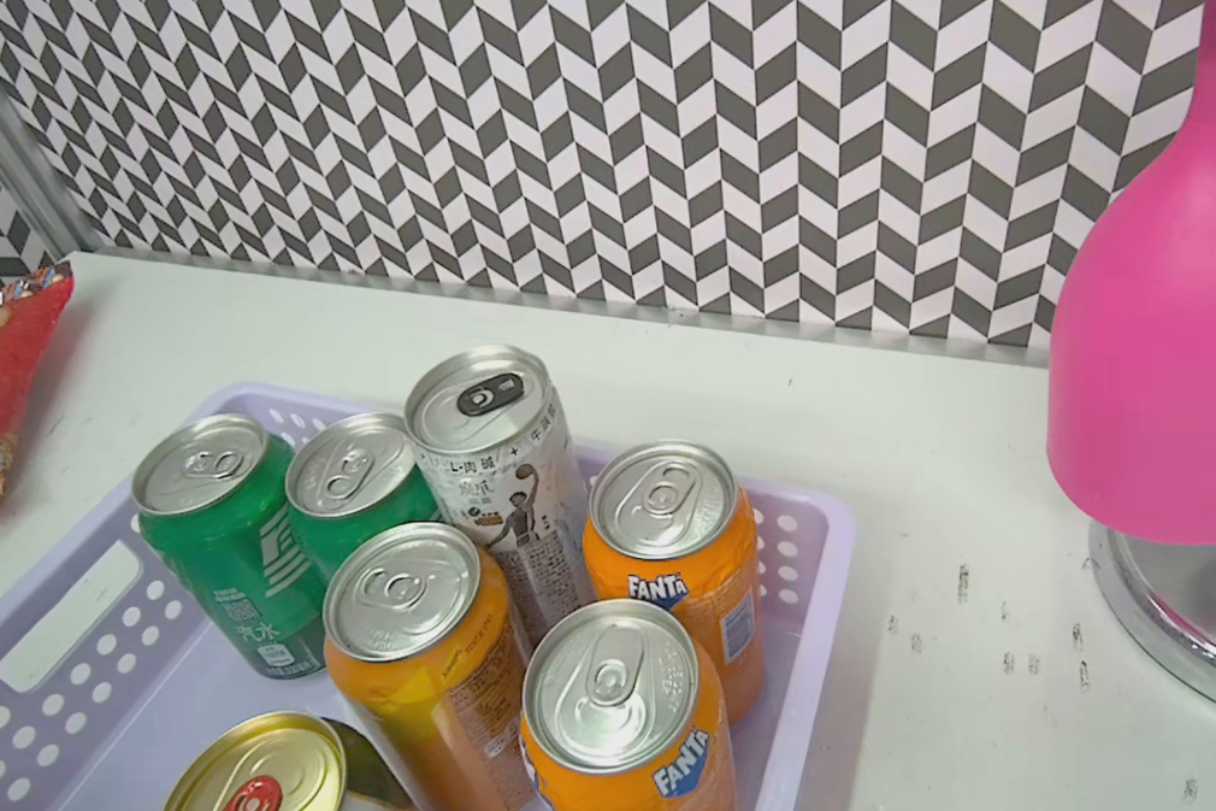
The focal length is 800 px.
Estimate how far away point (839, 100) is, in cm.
45.8
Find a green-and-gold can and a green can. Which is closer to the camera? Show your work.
Green-and-gold can: pixel (290, 793), depth: about 23.5 cm
Green can: pixel (211, 482), depth: about 32.8 cm
Comparison: 23.5 < 32.8
Closer to the camera: green-and-gold can
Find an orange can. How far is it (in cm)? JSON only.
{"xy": [627, 718], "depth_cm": 23.5}
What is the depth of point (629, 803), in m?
0.235
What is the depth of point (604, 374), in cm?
52.6
